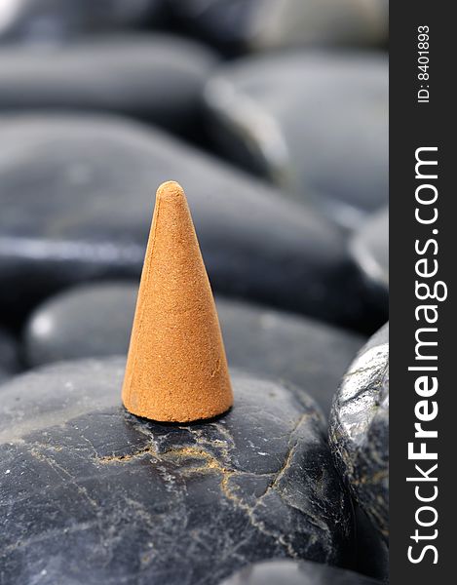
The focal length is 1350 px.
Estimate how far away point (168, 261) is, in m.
0.170
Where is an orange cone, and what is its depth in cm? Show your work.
Location: (174, 326)
Edge pixels: (171, 181), (178, 421)
Size in the image = √((178 - 171)² + (421 - 181)²) = 240 px
Actual size ≈ 3.0 cm
Depth = focal length × actual size / size in the image = 1350 × 3.0 / 240 = 16.9 cm
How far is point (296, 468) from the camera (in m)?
0.167
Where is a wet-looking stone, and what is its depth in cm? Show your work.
Location: (366, 429)
Edge pixels: (366, 343), (386, 538)
Size in the image = √((386 - 366)² + (538 - 343)²) = 196 px
Actual size ≈ 2.3 cm
Depth = focal length × actual size / size in the image = 1350 × 2.3 / 196 = 15.8 cm
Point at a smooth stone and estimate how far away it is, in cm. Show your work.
Location: (238, 321)
Edge pixels: (30, 318), (355, 353)
Size in the image = √((355 - 30)² + (353 - 318)²) = 327 px
Actual size ≈ 5.4 cm
Depth = focal length × actual size / size in the image = 1350 × 5.4 / 327 = 22.3 cm
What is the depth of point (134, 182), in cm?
25.6
